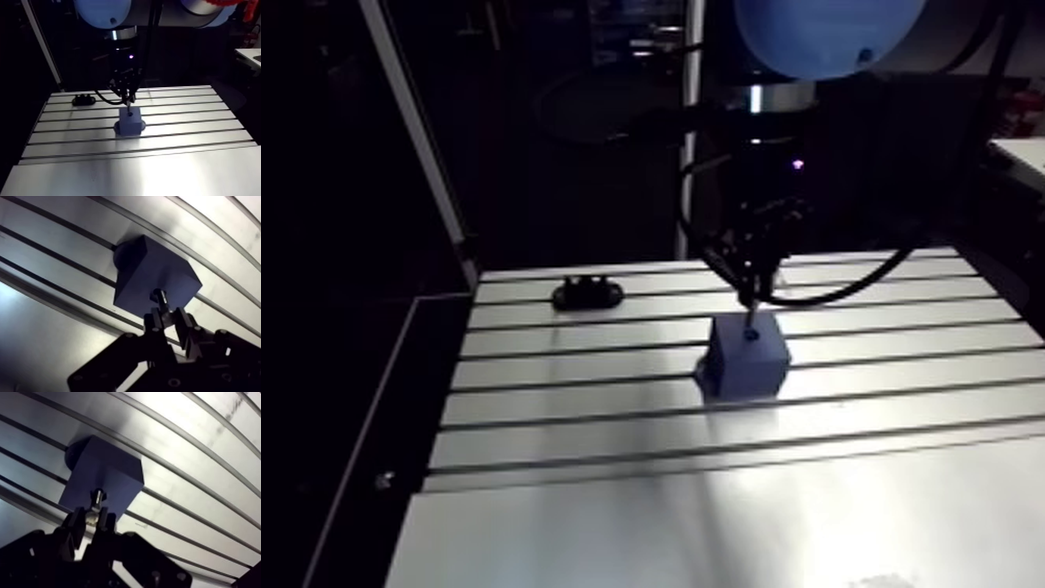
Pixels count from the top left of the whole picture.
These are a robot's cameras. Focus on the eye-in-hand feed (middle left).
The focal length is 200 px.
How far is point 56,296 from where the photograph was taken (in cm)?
30.9

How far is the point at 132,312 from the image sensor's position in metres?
0.231

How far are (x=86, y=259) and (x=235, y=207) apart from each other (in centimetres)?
22.2

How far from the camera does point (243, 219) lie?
0.774 ft

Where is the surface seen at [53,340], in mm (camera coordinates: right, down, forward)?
(-143, 86, 345)

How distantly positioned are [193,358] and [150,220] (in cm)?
18.3

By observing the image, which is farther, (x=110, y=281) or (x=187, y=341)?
(x=110, y=281)

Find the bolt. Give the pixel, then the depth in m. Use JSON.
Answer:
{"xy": [161, 299], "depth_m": 0.194}

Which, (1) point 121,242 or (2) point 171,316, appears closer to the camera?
(2) point 171,316

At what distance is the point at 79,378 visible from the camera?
0.297ft

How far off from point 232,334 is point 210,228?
0.586 ft

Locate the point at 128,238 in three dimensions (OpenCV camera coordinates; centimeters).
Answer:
(-0.2, -7.3, 25.8)

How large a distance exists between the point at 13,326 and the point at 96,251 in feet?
0.726

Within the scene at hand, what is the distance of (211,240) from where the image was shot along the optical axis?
25.6 centimetres

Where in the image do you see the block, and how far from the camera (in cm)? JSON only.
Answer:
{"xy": [147, 269], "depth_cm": 20.4}

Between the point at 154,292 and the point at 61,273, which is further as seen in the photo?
the point at 61,273

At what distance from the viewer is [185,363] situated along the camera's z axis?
0.103 m

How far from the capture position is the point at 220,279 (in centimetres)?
28.7

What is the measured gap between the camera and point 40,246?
0.267 metres
